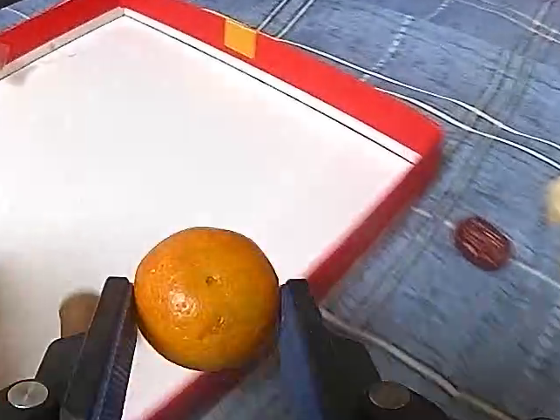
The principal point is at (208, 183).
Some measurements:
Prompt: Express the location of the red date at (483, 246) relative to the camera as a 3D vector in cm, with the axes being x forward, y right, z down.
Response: (19.9, 11.6, 3.2)

